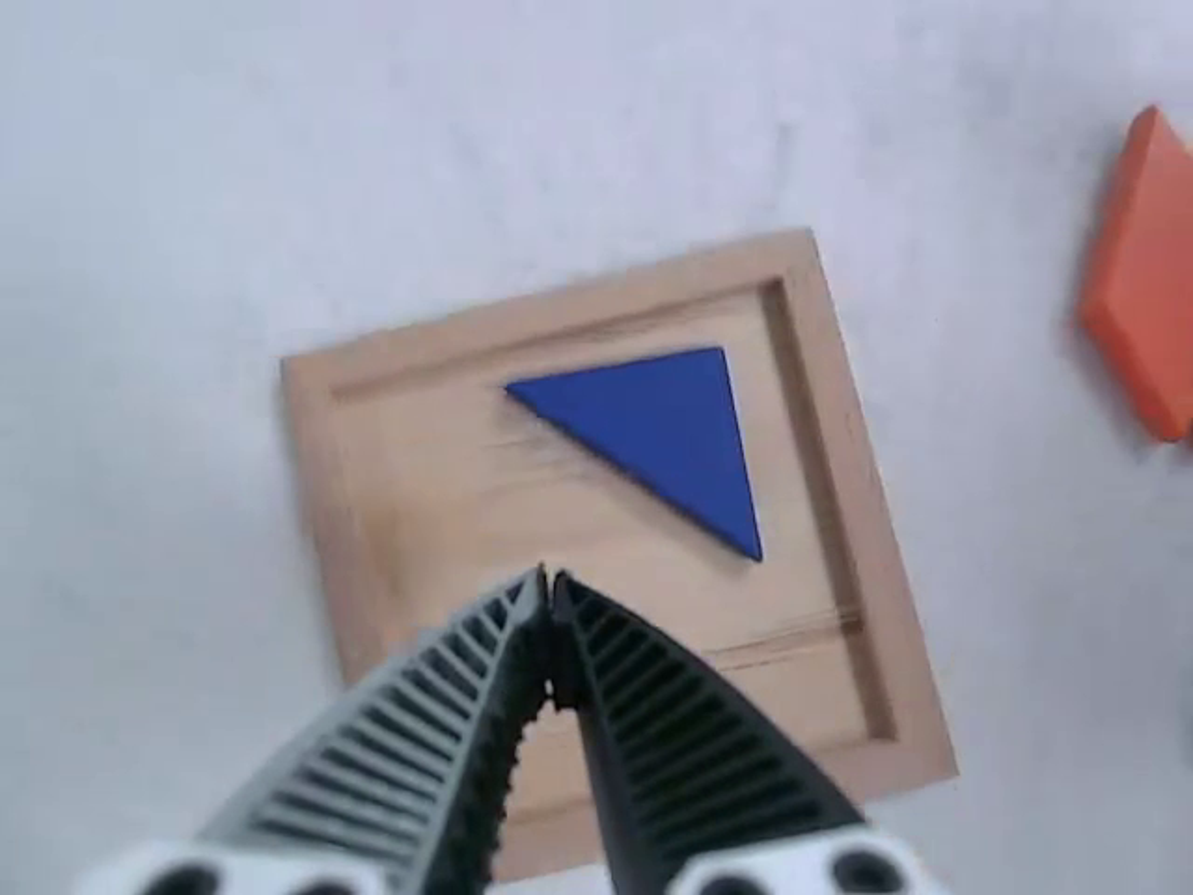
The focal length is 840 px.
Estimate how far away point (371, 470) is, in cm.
18.6
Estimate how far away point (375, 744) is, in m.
0.09
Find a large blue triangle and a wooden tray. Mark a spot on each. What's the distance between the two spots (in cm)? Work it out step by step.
Large blue triangle: pixel (657, 414), depth ≈ 18.2 cm
Wooden tray: pixel (437, 483), depth ≈ 18.5 cm
Gap across the image ≈ 5.0 cm
Depth gap = 18.5 - 18.2 = 0.3 cm
Total distance = sqrt(gap across the image^2 + depth gap^2) = sqrt(5.0^2 + 0.3^2) = 5.0 cm
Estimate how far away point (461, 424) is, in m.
0.19
